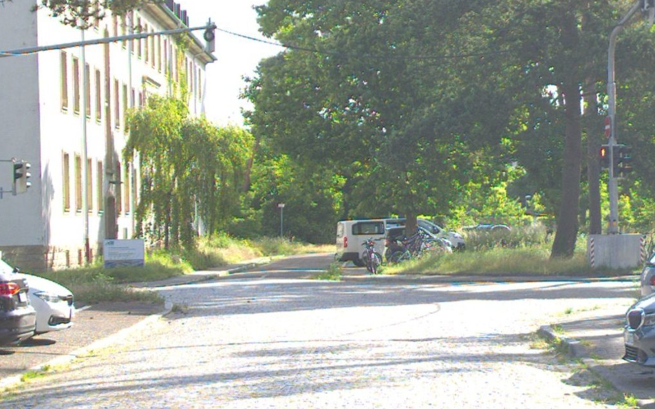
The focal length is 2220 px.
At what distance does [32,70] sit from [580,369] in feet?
164

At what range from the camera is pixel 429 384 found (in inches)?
806

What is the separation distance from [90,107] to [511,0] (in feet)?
66.2

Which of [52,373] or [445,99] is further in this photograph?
[445,99]

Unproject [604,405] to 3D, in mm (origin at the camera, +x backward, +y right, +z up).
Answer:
(-18624, 2340, -1687)

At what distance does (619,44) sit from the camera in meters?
62.8

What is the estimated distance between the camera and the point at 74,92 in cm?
7446

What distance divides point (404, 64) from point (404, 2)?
3.37 metres

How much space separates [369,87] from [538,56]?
47.3 feet

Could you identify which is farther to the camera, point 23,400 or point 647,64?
point 647,64

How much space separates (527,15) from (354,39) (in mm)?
12636

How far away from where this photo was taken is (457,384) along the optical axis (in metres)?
20.5

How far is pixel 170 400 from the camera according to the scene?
19.3 metres

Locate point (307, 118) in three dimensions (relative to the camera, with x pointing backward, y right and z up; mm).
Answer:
(-79808, -710, 3066)

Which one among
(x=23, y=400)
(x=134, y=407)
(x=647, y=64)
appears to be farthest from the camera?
(x=647, y=64)

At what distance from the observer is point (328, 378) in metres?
21.5

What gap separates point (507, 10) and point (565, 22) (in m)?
2.36

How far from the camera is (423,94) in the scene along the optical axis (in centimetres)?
7741

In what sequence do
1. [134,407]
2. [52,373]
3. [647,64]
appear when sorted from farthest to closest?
[647,64], [52,373], [134,407]

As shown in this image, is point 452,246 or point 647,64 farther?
point 452,246

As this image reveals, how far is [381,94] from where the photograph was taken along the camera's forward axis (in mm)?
76997

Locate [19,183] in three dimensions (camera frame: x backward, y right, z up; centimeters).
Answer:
(-7135, -981, 65)

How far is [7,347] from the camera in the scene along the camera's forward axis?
26.0 m
